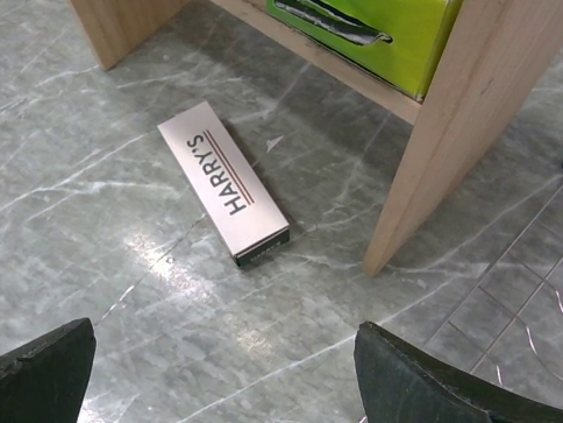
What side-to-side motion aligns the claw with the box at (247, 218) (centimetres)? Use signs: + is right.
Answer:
+1.3
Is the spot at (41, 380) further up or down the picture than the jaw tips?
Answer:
down
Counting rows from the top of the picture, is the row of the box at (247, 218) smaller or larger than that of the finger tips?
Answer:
smaller
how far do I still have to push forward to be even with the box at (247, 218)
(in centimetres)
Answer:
21.9
